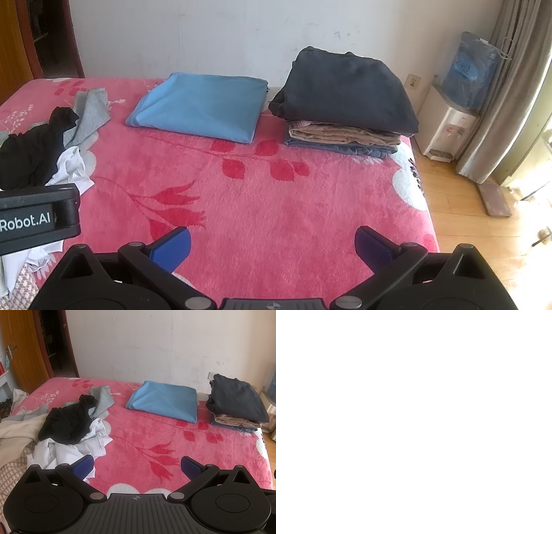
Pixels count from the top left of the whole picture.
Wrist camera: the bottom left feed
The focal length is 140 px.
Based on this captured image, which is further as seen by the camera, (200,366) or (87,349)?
(87,349)

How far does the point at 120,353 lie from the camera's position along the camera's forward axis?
136.0cm

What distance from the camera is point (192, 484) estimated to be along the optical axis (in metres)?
0.072

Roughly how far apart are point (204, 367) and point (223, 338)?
0.387 m

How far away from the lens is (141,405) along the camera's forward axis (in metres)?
0.579

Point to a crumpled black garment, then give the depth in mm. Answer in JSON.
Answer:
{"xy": [67, 423], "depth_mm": 400}

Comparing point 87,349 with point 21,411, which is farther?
point 87,349

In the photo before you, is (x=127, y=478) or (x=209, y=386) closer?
(x=127, y=478)

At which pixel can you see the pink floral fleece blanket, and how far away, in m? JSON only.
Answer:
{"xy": [155, 443], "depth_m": 0.477}

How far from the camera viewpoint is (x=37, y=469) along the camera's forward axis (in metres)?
0.075

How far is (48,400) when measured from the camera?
2.147 feet

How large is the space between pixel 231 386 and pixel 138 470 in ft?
1.648

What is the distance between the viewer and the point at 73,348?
1448mm

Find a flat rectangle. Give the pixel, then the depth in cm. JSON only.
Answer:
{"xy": [164, 400], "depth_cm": 59.9}

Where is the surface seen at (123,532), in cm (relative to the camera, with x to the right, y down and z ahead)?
(-0.5, 4.1, 3.9)

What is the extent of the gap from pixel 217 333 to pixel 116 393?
107.3 centimetres

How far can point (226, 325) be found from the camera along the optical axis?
789 millimetres

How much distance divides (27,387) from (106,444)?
182.1 cm

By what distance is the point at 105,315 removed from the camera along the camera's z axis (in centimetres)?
106.8

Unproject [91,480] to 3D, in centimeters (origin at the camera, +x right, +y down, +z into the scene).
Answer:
(-14.3, 17.8, 37.2)

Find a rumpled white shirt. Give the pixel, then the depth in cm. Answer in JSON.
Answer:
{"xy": [73, 450], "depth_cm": 34.3}
